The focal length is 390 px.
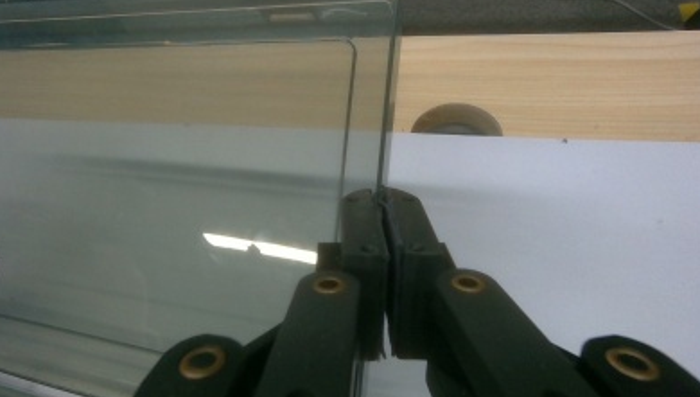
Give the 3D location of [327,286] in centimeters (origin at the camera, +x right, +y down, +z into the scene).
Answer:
(-0.4, 1.6, 7.2)

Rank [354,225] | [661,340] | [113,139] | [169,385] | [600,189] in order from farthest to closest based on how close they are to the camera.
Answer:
[113,139]
[600,189]
[661,340]
[354,225]
[169,385]

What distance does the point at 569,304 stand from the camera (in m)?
0.149

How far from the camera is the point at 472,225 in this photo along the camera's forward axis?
17.0cm

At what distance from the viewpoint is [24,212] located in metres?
0.224

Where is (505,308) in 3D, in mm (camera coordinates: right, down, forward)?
(25, 18, 64)

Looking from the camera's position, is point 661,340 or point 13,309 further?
point 13,309

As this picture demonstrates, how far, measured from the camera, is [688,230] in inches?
6.05

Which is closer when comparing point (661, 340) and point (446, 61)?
point (661, 340)

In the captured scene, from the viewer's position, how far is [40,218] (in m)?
0.220

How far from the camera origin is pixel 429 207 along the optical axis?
178mm

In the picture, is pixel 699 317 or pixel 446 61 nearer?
pixel 699 317

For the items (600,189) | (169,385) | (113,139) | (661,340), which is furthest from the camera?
(113,139)

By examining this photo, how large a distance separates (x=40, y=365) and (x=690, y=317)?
27.5 cm

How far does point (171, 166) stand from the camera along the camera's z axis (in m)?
0.220

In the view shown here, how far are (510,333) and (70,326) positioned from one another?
213 millimetres

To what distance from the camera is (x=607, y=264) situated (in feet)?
0.503

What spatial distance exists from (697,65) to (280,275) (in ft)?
0.803

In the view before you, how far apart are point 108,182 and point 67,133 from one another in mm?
56

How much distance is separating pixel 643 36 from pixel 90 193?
332 mm

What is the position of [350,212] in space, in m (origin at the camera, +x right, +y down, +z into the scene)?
(0.000, 0.004, 0.096)

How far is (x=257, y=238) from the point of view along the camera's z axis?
191 mm
